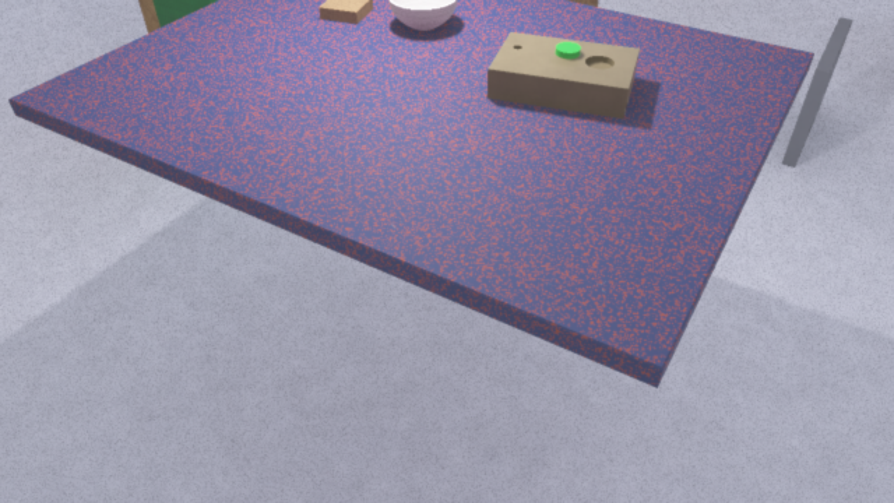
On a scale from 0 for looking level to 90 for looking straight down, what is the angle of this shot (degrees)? 41 deg
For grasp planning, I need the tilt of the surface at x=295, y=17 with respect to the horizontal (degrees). 0 deg
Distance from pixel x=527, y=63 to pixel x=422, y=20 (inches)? 9.5 inches
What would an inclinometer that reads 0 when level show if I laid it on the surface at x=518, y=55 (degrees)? 1 deg
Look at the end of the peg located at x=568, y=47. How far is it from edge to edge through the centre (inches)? 1.4 inches
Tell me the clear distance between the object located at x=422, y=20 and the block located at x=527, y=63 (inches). 5.3 inches
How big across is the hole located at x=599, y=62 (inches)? 1.7 inches
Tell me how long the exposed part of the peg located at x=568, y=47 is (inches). 0.4 inches
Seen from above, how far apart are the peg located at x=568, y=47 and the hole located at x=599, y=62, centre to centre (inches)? 2.0 inches
